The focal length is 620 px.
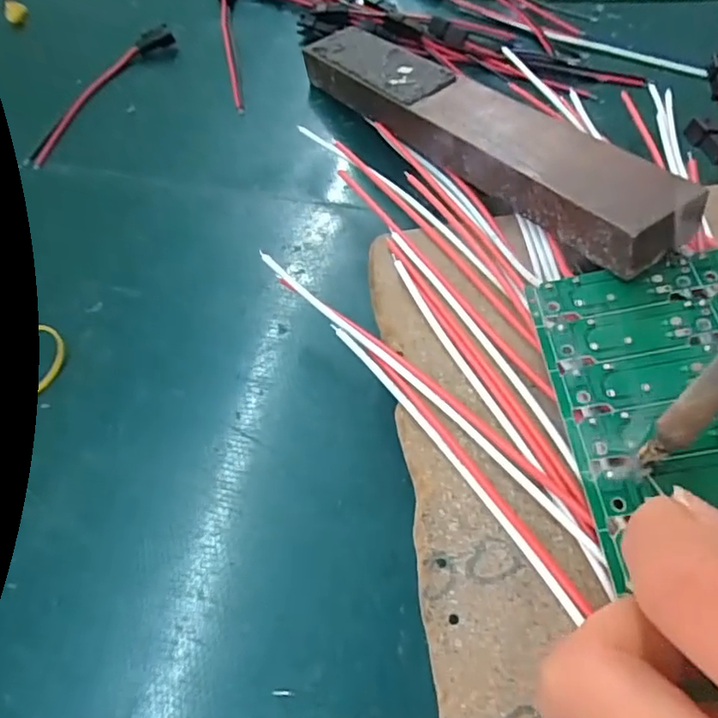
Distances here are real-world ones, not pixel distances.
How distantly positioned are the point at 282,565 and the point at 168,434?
0.059 meters

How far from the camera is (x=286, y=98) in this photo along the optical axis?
28.9cm

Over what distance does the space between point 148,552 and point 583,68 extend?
0.267m

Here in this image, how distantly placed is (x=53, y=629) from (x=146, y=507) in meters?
0.040

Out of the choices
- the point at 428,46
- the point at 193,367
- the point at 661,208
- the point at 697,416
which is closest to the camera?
the point at 697,416

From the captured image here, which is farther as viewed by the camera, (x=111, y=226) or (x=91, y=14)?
(x=91, y=14)

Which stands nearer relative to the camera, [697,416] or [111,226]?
[697,416]

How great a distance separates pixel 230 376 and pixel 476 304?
0.288 feet

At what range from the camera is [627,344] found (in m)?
0.163

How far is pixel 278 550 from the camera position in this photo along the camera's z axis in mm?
183

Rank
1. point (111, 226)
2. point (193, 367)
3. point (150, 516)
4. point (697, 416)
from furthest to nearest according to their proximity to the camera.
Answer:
point (111, 226) > point (193, 367) > point (150, 516) > point (697, 416)

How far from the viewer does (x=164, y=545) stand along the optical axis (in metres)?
0.185

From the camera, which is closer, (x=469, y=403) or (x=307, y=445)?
(x=469, y=403)

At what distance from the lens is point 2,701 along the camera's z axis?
0.549ft

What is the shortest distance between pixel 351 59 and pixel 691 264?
0.163 m

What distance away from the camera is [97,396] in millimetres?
213

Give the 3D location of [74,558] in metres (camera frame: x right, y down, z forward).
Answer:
(-0.085, 0.060, 0.184)

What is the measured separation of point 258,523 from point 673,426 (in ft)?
0.386

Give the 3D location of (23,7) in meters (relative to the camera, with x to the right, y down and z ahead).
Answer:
(-0.184, -0.193, 0.338)

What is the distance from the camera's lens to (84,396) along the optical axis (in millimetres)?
213

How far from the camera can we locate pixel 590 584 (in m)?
0.147

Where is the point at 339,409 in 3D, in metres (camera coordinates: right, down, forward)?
(-0.006, 0.017, 0.205)

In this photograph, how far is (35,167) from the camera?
0.890 feet
